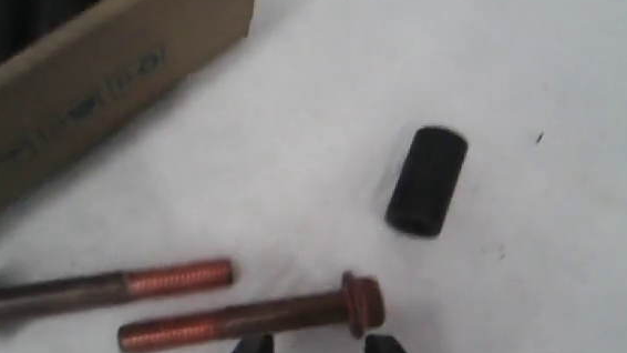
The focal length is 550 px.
need width of the black sleeve
1.8 cm

Can u tell how long the black sleeve is
3.5 cm

Give the depth of the cardboard box relative to the camera.
13.4 cm

